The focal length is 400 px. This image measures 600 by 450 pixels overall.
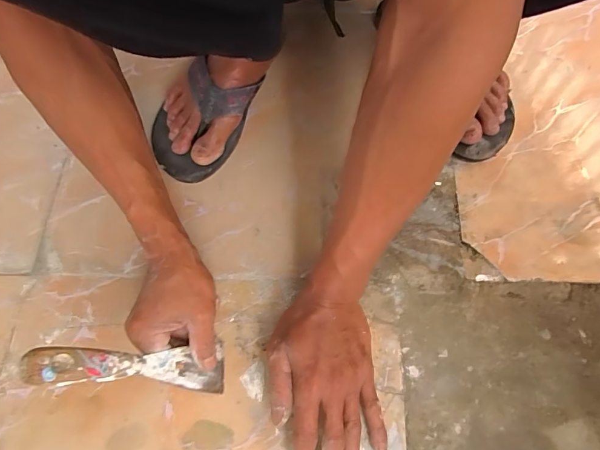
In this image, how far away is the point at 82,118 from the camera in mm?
354

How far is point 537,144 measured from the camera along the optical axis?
486 millimetres

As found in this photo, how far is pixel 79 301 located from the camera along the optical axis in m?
0.439

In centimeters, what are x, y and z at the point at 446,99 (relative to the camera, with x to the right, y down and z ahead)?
(8.9, -7.6, 24.3)

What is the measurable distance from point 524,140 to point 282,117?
0.304 m

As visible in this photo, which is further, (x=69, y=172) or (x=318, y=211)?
(x=69, y=172)

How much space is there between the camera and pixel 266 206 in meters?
0.473

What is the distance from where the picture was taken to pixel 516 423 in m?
0.371

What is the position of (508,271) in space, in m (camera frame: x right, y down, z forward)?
(0.222, 0.050, 0.422)

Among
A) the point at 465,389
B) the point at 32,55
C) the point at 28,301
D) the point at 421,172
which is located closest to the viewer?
the point at 421,172

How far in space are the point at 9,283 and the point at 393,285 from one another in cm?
42.0

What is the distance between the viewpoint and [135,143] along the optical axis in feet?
1.224

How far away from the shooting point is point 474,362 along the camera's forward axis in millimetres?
396

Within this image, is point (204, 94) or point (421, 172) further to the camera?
point (204, 94)

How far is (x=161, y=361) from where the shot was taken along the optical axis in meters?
0.353

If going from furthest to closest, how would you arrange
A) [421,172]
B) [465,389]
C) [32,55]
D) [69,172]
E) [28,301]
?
[69,172] → [28,301] → [465,389] → [32,55] → [421,172]

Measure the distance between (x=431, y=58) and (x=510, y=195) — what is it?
28.1cm

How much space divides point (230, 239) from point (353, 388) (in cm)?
20.7

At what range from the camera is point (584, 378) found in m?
0.384

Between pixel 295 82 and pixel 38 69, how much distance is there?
0.297m

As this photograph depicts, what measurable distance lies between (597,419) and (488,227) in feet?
0.678

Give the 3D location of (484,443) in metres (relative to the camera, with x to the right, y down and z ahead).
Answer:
(0.170, 0.202, 0.365)

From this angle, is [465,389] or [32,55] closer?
[32,55]
